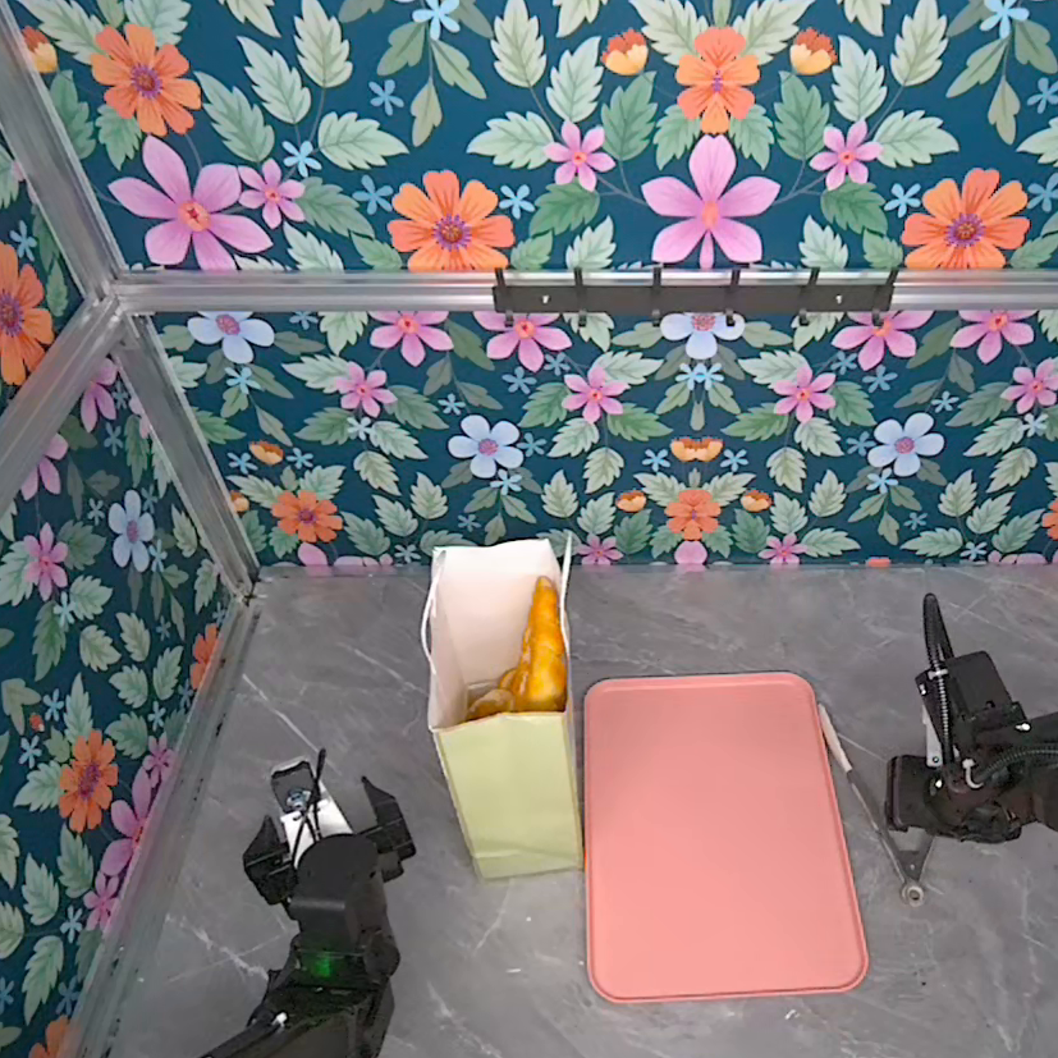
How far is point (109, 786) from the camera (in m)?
0.994
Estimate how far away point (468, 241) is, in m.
0.923
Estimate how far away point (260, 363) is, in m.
1.035
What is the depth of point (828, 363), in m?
1.038
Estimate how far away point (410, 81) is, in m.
0.806
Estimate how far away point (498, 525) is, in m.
1.211
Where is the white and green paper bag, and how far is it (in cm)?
(513, 779), 83.4 cm
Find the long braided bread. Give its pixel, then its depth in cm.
(537, 681), 89.2 cm
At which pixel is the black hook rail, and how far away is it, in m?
(577, 300), 0.937 m
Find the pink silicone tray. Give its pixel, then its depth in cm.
(719, 855), 97.2 cm
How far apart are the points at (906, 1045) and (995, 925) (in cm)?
15.6
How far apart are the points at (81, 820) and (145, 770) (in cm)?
12.6
